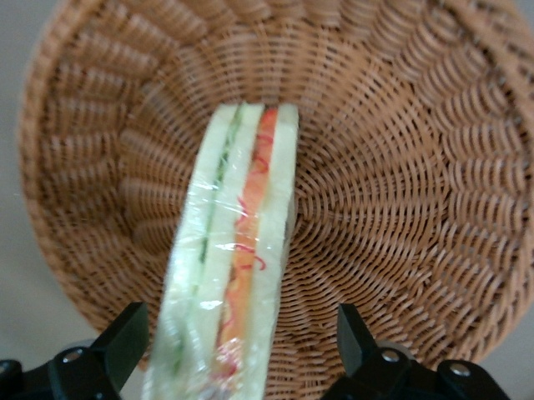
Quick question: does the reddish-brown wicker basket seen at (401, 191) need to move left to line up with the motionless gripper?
yes
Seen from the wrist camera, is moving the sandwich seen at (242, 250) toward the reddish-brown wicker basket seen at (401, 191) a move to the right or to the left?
right
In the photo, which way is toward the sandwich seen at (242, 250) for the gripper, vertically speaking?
up
